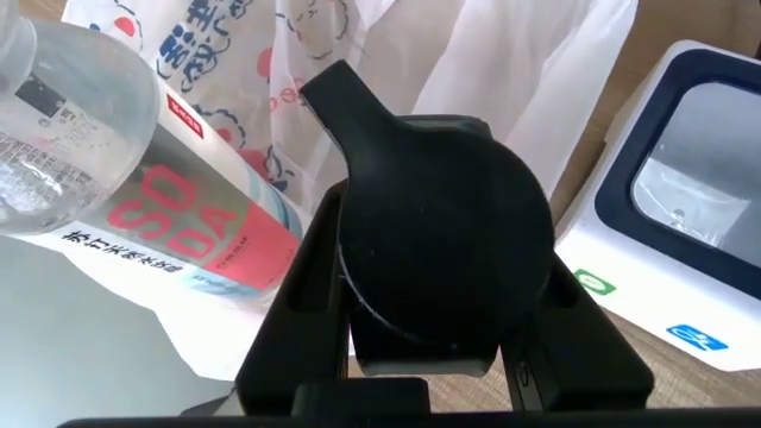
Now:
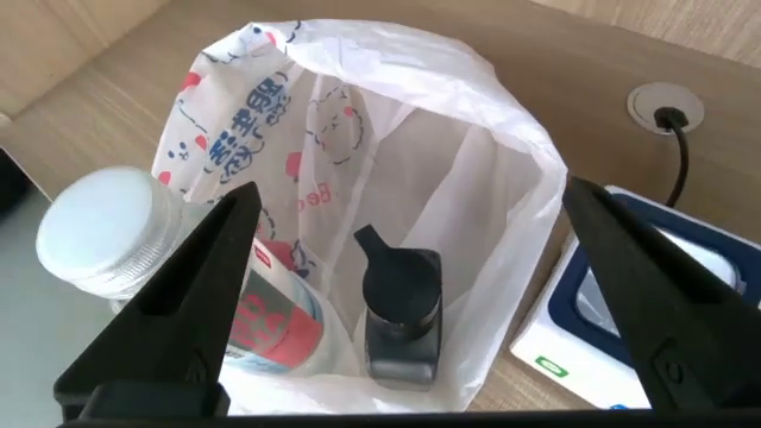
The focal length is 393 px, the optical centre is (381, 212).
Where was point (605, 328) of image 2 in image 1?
[678, 229]
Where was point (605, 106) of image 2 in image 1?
out of view
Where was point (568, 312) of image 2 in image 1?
[624, 209]
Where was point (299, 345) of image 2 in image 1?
[265, 261]
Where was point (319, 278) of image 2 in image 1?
[299, 190]
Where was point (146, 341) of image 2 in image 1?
on the gripper
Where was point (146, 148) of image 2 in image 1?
hidden
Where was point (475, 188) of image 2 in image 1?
[490, 72]
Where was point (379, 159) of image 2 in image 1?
[370, 50]
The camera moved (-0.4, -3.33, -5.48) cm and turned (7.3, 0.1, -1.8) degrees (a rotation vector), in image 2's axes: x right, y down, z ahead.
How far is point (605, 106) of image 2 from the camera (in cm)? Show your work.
Same point in image 1: out of view, so can't triangulate
Depth ~ 35.2 cm
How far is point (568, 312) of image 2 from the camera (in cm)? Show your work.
Same point in image 1: (624, 209)
Lens distortion: small
Without the rotation = (624, 209) rotated by (-7.3, -0.1, 1.8) degrees = (624, 267)
Disparity in x = 624 - 568 = 56 px
Pixels from centre = 624 - 381 = 243 px
Depth = (focal length * move right - pixels from centre * move ahead) / disparity = (393 * (-0.4) - 243 * (-5.48)) / 56 = (-157.2 - (-1331.64)) / 56 = 1174.44 / 56 = 21.0 cm
